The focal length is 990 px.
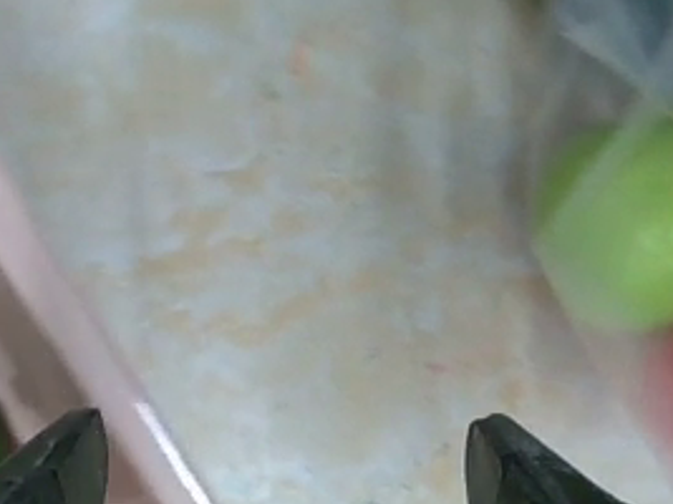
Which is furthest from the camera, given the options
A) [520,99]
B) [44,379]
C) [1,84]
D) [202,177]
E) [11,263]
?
[520,99]

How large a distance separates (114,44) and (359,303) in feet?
0.46

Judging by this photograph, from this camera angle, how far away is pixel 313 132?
1.328 feet

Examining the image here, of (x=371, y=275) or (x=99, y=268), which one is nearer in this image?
(x=99, y=268)

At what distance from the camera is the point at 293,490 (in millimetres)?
390

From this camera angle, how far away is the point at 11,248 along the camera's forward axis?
0.21m

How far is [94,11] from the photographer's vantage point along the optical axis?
366 mm

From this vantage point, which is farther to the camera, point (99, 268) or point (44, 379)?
point (99, 268)

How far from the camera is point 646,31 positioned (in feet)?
1.01

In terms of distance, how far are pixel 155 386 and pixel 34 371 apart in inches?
4.20

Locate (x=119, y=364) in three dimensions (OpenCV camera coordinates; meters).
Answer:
(-0.048, 0.025, 0.216)

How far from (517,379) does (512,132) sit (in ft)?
0.36

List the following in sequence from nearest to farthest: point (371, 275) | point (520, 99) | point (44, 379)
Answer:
point (44, 379) → point (371, 275) → point (520, 99)

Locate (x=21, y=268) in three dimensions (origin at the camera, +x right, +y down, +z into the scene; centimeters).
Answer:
(-6.8, 0.4, 20.7)

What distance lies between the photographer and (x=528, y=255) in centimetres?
45.0

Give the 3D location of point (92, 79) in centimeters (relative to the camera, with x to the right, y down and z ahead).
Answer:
(-9.1, -6.4, 36.4)

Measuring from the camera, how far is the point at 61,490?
0.394ft

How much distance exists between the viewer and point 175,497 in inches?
8.61

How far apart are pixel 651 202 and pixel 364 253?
120mm

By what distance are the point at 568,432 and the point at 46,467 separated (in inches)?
14.57

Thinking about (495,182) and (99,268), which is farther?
(495,182)

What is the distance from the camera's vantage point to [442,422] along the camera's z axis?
0.42 m

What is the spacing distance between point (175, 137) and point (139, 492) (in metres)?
0.18
